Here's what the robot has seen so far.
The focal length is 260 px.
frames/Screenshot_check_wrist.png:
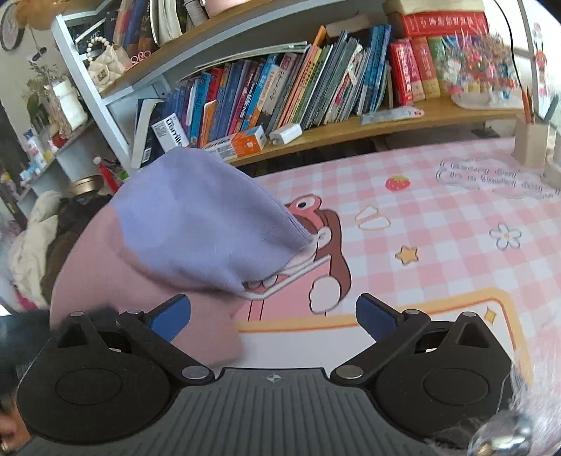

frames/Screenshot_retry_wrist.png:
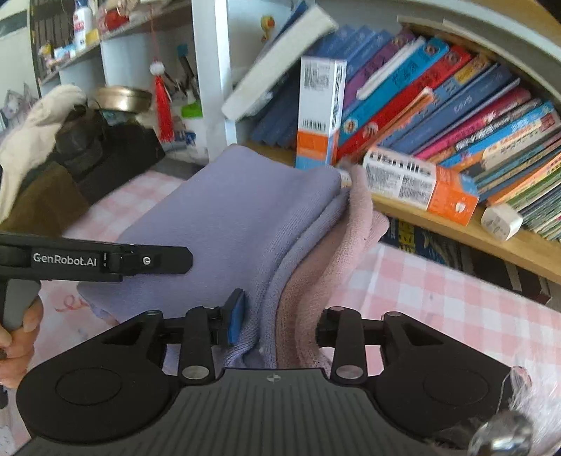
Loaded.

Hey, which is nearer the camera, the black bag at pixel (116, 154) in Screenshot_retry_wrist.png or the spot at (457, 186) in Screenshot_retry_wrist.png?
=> the spot at (457, 186) in Screenshot_retry_wrist.png
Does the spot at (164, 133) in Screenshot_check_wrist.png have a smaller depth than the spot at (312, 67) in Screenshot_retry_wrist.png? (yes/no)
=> no
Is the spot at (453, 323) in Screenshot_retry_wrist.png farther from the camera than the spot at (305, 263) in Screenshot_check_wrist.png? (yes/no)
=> no
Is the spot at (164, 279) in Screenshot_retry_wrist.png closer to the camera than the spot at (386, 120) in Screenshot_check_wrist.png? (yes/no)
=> yes
